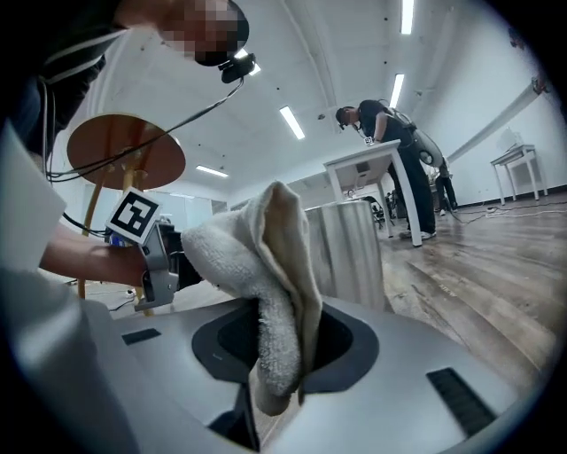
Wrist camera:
> I need to know: is the point at (276,150) over 800 cm from the camera? Reply YES or NO.
NO.
> Looking at this photo, would you say the point at (396,152) is nearer to the camera than the point at (279,171)? Reply YES or NO.
YES.
> Tell me how far into the scene the point at (354,143) sits, measured from the camera. (in cm)
381 cm.
> Not the pixel distance, the real one: how far is the point at (280,153) from the point at (243,199)? (in cm)
253 cm.
> Camera-to-point at (206,119) range? (in cm)
271 cm.
> Please give distance of the point at (354,143) from the point at (206,119). (in cm)
461 cm.
